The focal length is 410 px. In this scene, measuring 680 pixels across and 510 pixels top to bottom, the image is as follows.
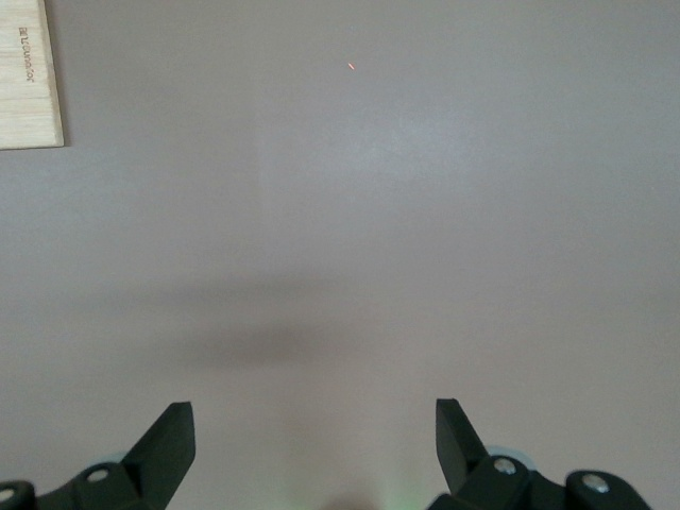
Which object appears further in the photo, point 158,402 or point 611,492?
point 158,402

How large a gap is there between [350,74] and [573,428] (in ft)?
2.13

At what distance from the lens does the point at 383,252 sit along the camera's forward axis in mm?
614

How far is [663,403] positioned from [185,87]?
0.88 m

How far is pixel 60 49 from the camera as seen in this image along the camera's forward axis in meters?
0.57

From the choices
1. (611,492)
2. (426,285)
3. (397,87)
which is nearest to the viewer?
(611,492)

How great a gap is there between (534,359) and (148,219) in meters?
0.63

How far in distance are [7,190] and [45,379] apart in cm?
29.1

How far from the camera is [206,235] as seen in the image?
1.989 ft

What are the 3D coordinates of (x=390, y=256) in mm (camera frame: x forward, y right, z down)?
(615, 72, 0)

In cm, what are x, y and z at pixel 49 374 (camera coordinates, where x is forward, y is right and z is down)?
(63.0, -45.3, 18.2)

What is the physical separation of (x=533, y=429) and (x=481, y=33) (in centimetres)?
60.8

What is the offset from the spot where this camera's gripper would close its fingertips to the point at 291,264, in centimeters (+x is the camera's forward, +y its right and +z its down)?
(45.0, -6.5, -4.9)

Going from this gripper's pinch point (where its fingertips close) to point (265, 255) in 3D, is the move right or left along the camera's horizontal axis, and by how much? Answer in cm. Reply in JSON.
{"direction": "left", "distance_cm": 10.4}

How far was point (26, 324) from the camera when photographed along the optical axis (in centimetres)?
61.9

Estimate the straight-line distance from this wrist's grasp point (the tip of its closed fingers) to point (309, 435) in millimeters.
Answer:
536

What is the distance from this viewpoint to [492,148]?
1.956 ft

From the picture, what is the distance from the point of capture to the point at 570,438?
65.7 centimetres

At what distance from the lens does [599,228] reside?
2.014ft

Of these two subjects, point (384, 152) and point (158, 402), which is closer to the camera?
point (384, 152)

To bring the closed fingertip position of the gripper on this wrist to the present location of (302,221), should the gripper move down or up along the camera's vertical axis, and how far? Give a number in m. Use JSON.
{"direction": "up", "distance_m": 0.111}

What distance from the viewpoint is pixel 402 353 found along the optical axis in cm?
63.5

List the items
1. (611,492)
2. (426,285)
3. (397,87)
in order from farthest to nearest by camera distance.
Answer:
(426,285) > (397,87) > (611,492)

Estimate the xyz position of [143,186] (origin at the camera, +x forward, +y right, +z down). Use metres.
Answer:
(0.595, -0.289, -0.102)

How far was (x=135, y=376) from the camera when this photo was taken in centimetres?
63.2

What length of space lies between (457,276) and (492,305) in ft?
0.23

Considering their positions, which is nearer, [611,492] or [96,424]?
[611,492]
